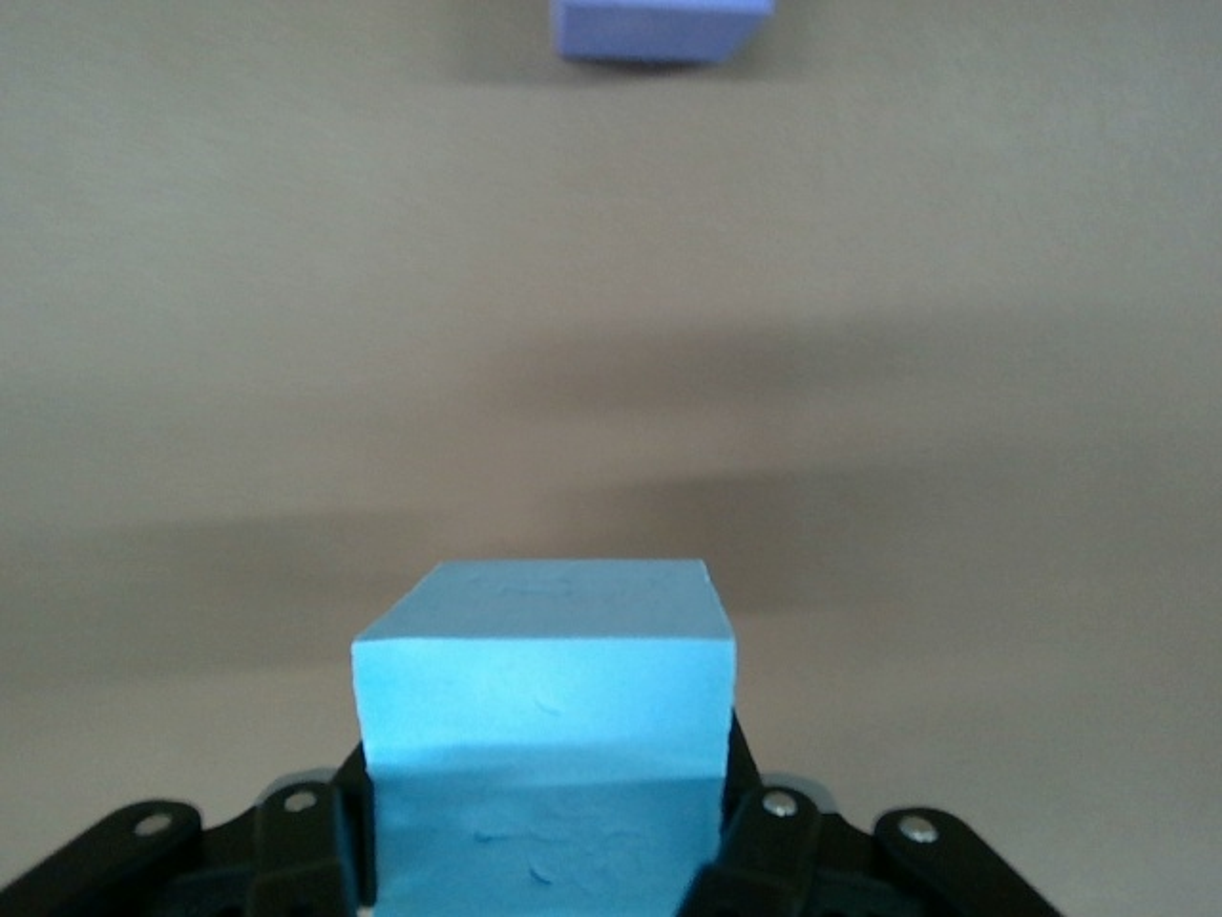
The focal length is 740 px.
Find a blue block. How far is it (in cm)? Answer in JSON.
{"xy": [545, 702], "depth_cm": 11.4}
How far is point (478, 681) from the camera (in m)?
0.114
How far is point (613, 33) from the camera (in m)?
0.228
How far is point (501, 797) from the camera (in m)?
0.115
